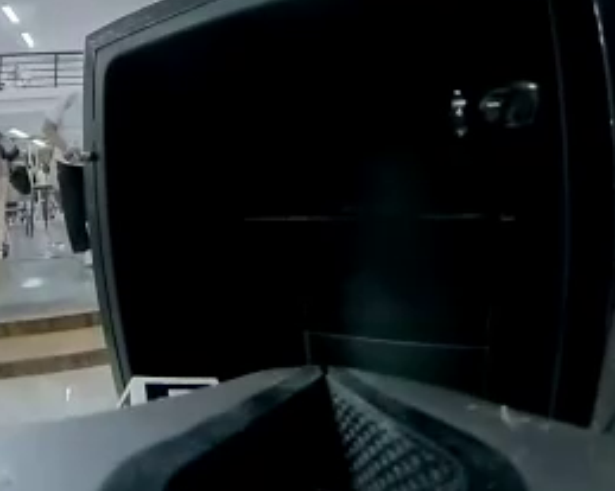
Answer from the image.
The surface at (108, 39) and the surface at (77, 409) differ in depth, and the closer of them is the surface at (108, 39).
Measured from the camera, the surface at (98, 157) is 270 millimeters away.
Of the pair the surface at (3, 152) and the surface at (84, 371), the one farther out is the surface at (3, 152).
